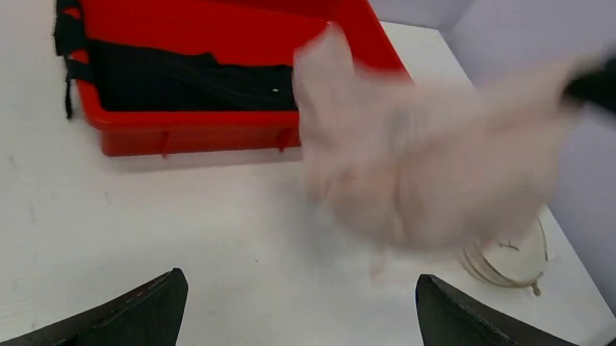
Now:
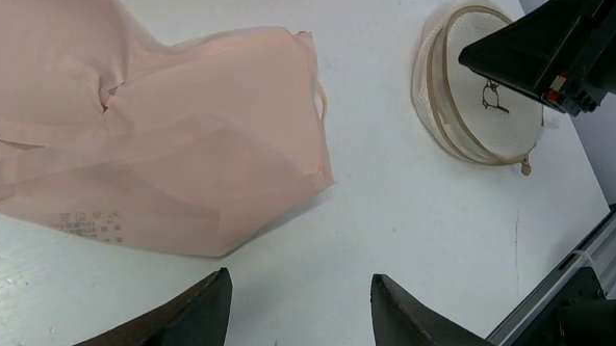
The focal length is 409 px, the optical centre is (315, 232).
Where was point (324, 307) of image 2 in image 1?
out of view
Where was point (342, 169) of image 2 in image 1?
[401, 286]
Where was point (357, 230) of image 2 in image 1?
[412, 326]
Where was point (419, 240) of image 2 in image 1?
hidden
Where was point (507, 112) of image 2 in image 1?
[517, 250]
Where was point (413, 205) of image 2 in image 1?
hidden
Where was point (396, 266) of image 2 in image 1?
out of view
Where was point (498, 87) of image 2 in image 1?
[509, 233]
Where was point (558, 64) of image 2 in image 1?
moved
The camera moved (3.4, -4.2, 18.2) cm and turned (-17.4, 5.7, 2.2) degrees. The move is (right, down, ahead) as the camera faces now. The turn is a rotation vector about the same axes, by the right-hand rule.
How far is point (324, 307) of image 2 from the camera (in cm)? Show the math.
Match in image 1: out of view, so can't triangulate
Depth by eye ~ 30.7 cm
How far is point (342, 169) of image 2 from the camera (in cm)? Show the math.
Match in image 1: (401, 286)
Lens distortion: small
With the camera's turn undone = (401, 286) rotated by (17.4, -5.7, -2.2) degrees = (359, 158)
Parallax in x = 359 - 342 = 17 px
Pixels from centre = 359 - 315 = 44 px
Depth = (focal length * move right - pixels from centre * move ahead) / parallax = (409 * 3.4 - 44 * 18.2) / 17 = (1390.6 - 800.8) / 17 = 589.8 / 17 = 34.7 cm
